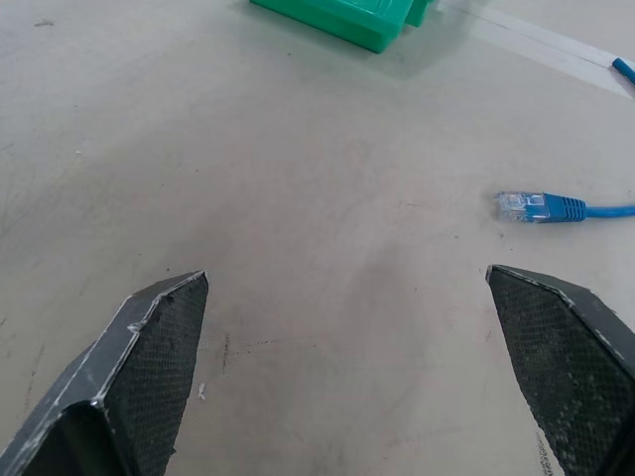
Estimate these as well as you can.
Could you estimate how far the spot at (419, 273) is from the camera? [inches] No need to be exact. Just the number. 6
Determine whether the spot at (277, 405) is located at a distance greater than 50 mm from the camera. yep
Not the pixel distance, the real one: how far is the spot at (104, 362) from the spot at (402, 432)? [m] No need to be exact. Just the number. 0.09
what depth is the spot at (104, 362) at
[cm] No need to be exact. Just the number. 6
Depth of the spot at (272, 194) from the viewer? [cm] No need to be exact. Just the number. 15
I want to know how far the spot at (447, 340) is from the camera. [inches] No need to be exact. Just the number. 5
